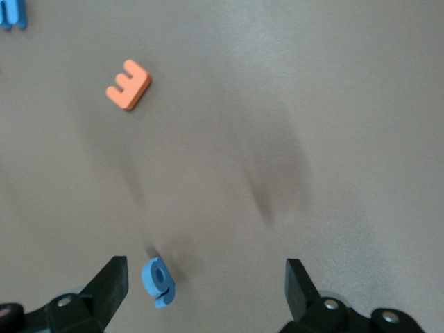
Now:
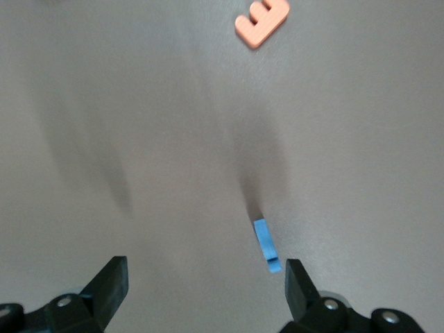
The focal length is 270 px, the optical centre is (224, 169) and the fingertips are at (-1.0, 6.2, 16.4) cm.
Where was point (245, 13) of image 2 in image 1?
[113, 84]
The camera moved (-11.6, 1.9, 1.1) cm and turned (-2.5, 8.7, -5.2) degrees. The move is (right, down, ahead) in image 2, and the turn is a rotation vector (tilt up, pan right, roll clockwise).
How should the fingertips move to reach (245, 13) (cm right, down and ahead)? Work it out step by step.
In image 1: (113, 84)
Lens distortion: small
With the camera's turn undone = (113, 84) rotated by (2.5, -8.7, 5.2) degrees = (69, 51)
Shift in x = 69 - 245 = -176 px
Pixels from centre = 69 - 224 = -155 px
Depth = (focal length · move right - pixels from centre · move ahead) / shift = (270 · (-11.6) - (-155) · 1.1) / (-176) = (-3132 - (-170.5)) / (-176) = -2961.5 / (-176) = 16.8 cm
Right of the camera = (x - centre x) · depth / focal length = (245 - 224) · 16.8 / 270 = 1.3 cm
Down from the camera = (y - centre y) · depth / focal length = (13 - 169) · 16.8 / 270 = -9.7 cm
From the fingertips = (right, down, depth) - fingertips = (1.3, -9.7, 16.8) - (-1.0, 6.2, 16.4) = (2.3, -15.9, 0.4) cm
Between the fingers? no
